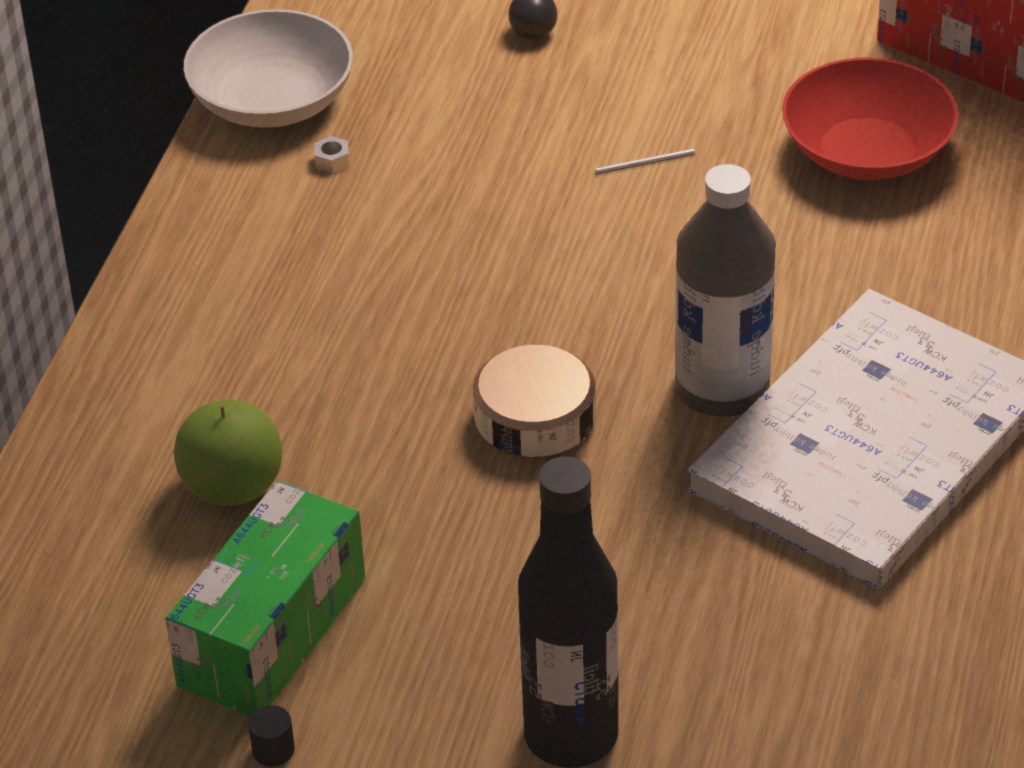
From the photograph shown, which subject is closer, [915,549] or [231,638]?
[231,638]

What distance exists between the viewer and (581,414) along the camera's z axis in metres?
2.051

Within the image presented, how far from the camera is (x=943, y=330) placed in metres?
2.115

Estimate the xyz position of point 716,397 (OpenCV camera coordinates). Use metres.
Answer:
(0.142, 0.009, 2.076)

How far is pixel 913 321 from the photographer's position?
2123mm

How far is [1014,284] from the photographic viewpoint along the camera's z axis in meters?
2.179

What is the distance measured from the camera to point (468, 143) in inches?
91.10

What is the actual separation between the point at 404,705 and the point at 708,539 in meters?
0.244

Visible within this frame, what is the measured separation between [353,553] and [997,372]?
475 millimetres

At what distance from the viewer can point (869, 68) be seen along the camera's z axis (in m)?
2.314

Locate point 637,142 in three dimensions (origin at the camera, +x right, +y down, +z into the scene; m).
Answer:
(0.097, -0.187, 2.309)

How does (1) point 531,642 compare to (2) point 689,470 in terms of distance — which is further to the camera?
(2) point 689,470

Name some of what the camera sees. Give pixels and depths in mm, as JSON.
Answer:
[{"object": "bottle", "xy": [568, 627], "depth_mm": 1776}, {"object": "box", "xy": [266, 599], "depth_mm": 1886}]

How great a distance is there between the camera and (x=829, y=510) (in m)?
1.992

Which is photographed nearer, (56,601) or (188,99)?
(56,601)

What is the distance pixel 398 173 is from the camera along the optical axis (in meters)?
2.290

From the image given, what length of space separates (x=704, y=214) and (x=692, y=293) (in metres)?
0.058

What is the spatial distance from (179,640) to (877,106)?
75.5 centimetres
